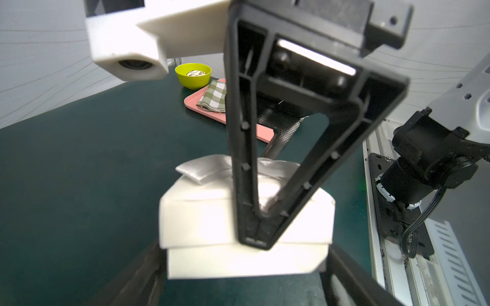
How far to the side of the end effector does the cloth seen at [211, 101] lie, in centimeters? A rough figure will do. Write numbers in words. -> left nine centimetres
